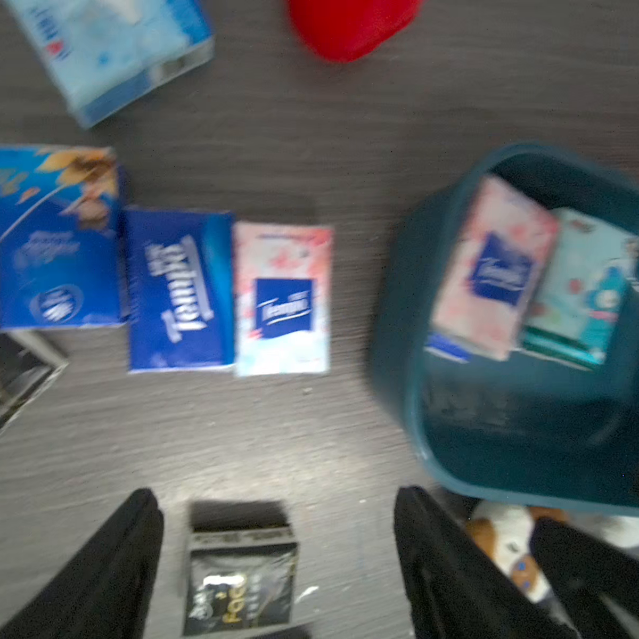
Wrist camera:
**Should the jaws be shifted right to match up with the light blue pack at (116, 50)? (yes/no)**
No

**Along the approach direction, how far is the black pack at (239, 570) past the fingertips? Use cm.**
5.2 centimetres ahead.

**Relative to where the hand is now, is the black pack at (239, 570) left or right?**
left

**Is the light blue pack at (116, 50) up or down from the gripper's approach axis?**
You'd move up.

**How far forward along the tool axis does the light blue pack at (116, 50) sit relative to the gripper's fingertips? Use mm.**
126 millimetres ahead.

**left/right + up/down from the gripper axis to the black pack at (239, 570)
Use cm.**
Move 1.6 centimetres to the left and 12.0 centimetres down.

